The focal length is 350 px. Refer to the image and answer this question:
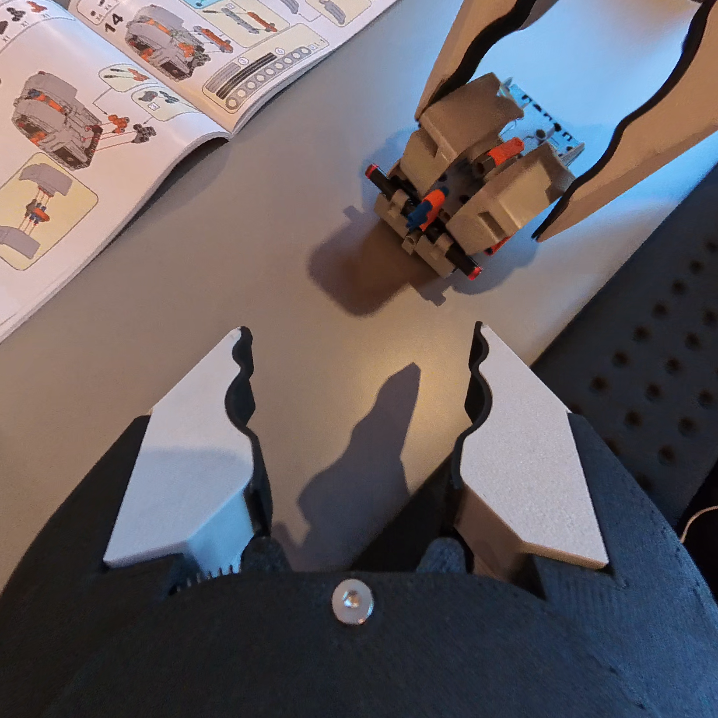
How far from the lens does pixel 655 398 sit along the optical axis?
0.183 m

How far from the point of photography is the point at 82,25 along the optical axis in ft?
0.651

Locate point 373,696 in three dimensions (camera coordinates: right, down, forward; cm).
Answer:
(0.2, 4.0, 4.2)

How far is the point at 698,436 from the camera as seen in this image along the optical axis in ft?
0.594

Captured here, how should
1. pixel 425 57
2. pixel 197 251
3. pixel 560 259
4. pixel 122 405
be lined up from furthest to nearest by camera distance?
pixel 425 57 → pixel 560 259 → pixel 197 251 → pixel 122 405

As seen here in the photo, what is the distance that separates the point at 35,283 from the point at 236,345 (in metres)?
0.133

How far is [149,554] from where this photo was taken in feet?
0.200

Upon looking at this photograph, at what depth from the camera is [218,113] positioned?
8.03 inches

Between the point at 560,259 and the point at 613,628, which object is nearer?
the point at 613,628

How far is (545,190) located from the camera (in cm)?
15.1

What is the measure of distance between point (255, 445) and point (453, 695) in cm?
5.6

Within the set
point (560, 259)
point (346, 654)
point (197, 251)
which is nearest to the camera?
point (346, 654)

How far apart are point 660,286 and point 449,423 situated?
0.484ft

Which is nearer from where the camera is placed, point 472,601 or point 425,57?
point 472,601

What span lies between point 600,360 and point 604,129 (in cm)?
18.6

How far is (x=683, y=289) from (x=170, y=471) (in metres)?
0.268

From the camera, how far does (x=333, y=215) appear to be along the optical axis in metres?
0.205

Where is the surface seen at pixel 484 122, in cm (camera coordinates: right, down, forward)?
(5.4, -10.2, 15.0)

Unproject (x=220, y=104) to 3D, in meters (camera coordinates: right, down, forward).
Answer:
(-0.080, -0.147, 0.203)

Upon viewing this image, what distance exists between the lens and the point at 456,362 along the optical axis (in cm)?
19.5

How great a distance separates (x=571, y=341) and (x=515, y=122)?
121mm

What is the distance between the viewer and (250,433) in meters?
0.084

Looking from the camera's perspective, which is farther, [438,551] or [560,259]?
[560,259]
